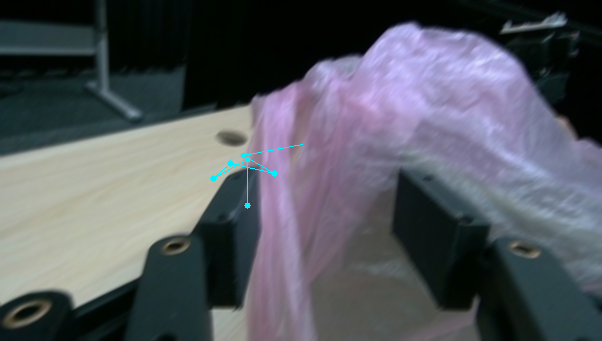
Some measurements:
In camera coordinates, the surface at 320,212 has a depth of 0.13 metres.
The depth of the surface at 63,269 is 0.24 metres.
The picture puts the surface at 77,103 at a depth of 1.70 metres.
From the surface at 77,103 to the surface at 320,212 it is 2.04 metres.
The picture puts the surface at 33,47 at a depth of 1.55 metres.
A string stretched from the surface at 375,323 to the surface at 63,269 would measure 0.25 metres.
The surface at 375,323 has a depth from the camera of 0.13 metres.
